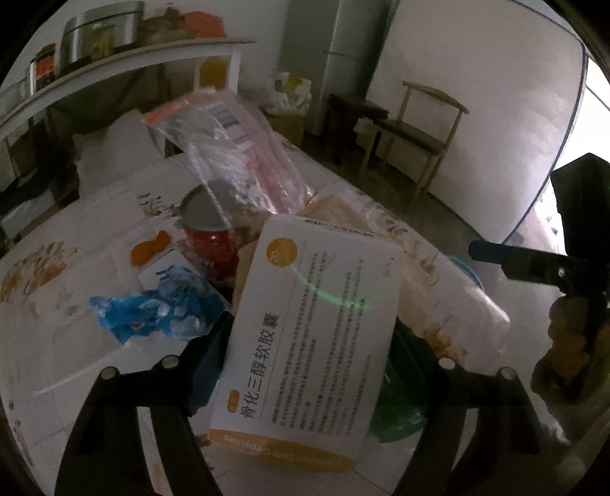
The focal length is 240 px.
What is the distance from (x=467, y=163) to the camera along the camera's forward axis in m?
1.08

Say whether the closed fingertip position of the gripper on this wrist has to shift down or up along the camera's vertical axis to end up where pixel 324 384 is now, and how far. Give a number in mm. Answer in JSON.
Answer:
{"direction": "down", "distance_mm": 20}

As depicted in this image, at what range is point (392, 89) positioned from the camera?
1.27 meters

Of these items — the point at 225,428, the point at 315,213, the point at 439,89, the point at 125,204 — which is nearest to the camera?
the point at 225,428

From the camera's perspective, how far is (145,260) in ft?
0.71

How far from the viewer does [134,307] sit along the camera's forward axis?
11.3cm

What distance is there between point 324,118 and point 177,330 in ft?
5.69

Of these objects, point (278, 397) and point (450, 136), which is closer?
point (278, 397)

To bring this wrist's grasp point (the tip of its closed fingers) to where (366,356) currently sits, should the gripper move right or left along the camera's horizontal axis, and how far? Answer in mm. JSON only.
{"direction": "right", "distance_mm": 27}

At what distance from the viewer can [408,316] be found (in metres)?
0.14

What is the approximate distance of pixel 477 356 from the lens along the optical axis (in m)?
0.20

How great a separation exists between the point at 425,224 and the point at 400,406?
1221 millimetres

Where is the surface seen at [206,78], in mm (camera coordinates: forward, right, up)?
(1058, -622, 1128)

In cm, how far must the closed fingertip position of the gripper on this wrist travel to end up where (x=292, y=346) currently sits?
3.4

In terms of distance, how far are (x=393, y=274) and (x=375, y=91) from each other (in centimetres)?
185.5

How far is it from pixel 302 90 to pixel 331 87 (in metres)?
0.22

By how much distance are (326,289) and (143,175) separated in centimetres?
40.6

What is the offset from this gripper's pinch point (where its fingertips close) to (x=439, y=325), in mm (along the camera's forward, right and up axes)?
(90, 149, -41)

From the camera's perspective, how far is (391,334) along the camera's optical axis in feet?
0.32

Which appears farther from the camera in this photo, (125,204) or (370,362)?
(125,204)

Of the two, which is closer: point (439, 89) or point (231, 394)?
point (231, 394)

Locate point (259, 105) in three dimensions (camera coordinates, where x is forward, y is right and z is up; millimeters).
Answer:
(1250, -294, 973)

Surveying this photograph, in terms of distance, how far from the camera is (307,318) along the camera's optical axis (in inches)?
3.95

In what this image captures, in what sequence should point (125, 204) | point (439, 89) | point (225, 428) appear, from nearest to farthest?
point (225, 428), point (125, 204), point (439, 89)

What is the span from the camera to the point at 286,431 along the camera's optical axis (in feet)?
0.28

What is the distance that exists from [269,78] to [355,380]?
223.2 cm

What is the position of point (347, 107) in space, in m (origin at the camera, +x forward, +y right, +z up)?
(1.156, 0.250, 0.879)
